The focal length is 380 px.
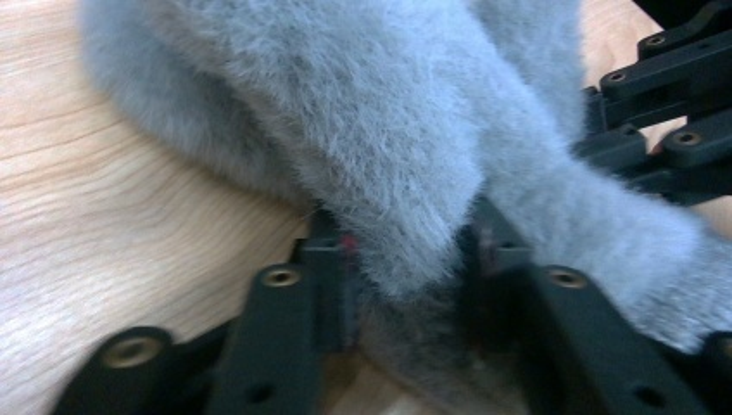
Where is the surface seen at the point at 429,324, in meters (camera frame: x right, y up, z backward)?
(0.014, -0.026, -0.084)

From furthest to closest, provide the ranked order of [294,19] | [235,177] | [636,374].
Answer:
[235,177] → [294,19] → [636,374]

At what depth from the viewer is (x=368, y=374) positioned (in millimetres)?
87

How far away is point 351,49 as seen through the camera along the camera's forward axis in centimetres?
7.8

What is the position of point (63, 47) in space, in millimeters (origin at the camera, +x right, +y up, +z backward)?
(-92, 49, -113)

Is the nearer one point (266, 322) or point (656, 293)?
point (266, 322)

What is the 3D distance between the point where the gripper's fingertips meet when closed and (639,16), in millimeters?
305

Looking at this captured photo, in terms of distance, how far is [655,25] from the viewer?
0.290 metres

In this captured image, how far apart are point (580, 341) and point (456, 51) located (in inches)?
2.64

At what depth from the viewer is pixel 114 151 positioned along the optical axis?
105 millimetres

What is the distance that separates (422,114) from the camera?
82 millimetres

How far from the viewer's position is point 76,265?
0.090 metres

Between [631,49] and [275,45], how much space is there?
10.87 inches

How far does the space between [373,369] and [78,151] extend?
97 millimetres

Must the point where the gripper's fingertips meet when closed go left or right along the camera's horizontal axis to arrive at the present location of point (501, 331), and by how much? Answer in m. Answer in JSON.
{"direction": "right", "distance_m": 0.018}

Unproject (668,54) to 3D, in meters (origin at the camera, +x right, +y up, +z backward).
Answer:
(0.090, 0.045, -0.110)

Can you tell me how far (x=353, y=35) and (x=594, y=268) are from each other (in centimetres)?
7.6

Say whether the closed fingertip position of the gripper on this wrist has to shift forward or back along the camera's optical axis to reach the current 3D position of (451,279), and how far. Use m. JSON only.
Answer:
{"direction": "back", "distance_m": 0.030}

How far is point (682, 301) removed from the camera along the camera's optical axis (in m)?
0.080

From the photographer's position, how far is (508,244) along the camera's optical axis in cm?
7.6

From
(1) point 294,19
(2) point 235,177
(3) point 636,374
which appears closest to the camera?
(3) point 636,374

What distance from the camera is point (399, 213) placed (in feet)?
0.269

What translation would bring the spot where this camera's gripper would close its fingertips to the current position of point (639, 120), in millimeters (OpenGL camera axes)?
(79, 36, -6)

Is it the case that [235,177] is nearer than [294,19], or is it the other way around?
[294,19]

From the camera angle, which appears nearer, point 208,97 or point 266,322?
point 266,322

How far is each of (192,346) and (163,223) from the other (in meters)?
0.049

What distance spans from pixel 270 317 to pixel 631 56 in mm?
293
